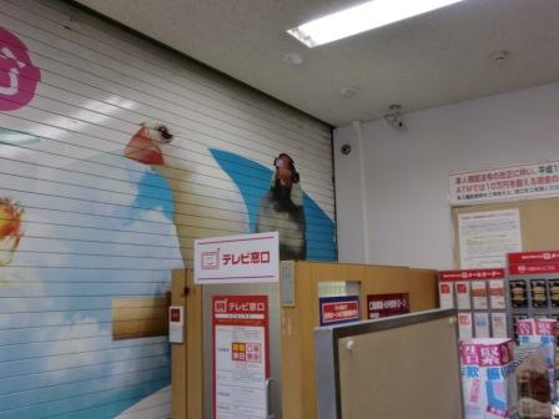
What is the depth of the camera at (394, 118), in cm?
442.6
